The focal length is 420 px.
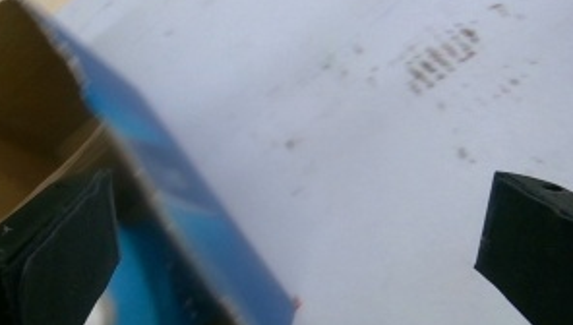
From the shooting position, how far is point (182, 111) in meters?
0.375

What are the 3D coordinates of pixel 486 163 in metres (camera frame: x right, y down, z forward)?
(0.165, 0.001, 0.359)

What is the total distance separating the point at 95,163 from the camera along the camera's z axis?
212 millimetres

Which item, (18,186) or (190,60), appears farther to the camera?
(190,60)

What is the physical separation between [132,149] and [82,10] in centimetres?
25.6

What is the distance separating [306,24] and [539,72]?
0.652ft

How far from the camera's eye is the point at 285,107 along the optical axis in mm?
372

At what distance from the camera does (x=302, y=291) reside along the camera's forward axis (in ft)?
1.155

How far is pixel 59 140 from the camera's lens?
0.363 metres

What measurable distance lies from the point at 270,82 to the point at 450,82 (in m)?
0.153

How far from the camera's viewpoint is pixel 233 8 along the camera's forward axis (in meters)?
0.385

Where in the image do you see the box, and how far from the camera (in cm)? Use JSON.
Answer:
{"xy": [182, 223], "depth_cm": 21.2}

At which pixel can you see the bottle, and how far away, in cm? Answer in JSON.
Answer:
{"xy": [132, 320], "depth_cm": 19.0}

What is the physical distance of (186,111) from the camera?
0.375m

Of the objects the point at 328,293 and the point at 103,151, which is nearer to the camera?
the point at 103,151

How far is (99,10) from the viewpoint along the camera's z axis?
392 mm

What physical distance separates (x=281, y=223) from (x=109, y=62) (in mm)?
219

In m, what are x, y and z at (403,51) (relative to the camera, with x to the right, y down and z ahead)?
(0.100, -0.096, 0.373)

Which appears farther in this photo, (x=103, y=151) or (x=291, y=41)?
(x=291, y=41)
